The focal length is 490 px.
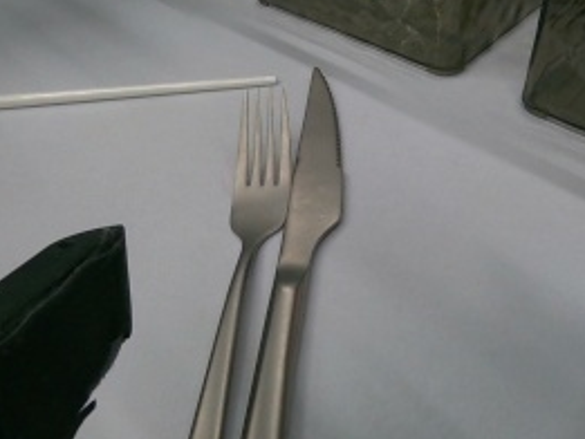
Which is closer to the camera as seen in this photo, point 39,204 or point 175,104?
point 39,204

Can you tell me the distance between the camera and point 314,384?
0.146 metres

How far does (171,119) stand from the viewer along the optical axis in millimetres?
239

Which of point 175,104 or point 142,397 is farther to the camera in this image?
point 175,104

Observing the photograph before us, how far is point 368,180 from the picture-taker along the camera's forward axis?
0.192 m

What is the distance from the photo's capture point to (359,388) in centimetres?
14.3

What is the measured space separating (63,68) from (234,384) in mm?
228

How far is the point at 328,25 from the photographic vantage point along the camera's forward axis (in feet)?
0.869

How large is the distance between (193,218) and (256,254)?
1.33 inches

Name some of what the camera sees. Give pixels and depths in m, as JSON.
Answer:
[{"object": "knife", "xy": [312, 187], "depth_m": 0.193}]

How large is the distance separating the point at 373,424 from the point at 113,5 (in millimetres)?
317

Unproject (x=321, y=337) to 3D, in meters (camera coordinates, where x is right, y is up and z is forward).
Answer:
(0.009, -0.037, 0.155)

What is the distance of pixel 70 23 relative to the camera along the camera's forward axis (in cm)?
32.5

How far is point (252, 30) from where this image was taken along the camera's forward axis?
0.279 metres

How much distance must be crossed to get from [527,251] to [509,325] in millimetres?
29

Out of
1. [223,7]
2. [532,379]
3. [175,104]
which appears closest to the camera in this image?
[532,379]

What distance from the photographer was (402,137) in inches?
8.01

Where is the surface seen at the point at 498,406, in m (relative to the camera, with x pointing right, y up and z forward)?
(0.056, -0.051, 0.132)
